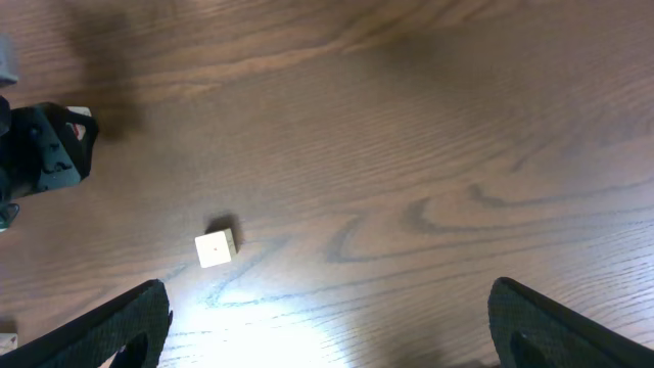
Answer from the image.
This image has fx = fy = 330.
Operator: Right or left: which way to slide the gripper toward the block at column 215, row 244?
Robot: Left
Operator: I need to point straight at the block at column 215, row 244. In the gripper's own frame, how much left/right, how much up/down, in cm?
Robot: Left: 10.9 cm, down: 12.1 cm
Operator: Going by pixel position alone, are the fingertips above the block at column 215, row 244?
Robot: No
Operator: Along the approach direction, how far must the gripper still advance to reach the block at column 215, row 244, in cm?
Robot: 20.0 cm
